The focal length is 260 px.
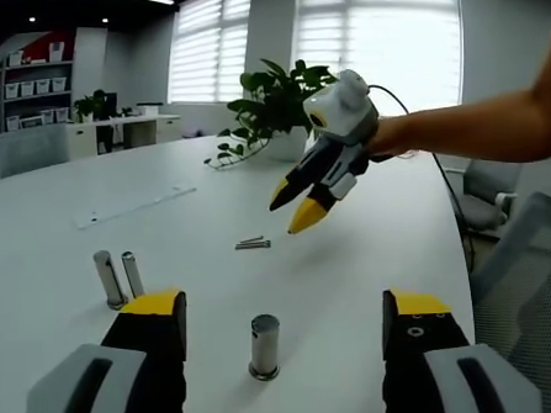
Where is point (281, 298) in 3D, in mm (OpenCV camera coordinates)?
(7, 105, 281)

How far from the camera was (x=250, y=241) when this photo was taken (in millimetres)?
393

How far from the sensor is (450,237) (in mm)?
413

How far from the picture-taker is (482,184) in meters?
1.381

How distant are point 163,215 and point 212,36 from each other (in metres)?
3.644

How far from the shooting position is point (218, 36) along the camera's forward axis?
302.2 centimetres

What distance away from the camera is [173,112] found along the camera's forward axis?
3888mm

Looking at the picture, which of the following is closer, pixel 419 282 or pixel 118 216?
pixel 419 282

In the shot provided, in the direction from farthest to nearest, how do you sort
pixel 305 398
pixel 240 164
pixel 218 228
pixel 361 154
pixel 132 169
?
1. pixel 240 164
2. pixel 132 169
3. pixel 218 228
4. pixel 361 154
5. pixel 305 398

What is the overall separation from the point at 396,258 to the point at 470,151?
19.0 centimetres

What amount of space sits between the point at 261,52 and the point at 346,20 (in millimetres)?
1076

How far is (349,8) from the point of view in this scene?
1.963 meters

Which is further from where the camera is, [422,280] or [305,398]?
[422,280]

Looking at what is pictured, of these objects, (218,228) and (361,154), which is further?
(218,228)

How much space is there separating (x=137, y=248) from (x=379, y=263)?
35.1 centimetres

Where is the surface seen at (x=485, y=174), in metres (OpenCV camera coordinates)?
(1.447, -0.179, 1.363)

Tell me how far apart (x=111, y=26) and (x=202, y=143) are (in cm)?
520.7

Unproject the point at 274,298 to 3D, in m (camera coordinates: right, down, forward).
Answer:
(-0.002, 0.104, 0.281)

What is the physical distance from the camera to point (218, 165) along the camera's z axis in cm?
80.6

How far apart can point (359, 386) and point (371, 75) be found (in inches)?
98.86

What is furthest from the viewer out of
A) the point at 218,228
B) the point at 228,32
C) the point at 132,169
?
the point at 228,32

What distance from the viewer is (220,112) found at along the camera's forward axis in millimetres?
3308

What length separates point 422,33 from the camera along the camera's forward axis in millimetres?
1684
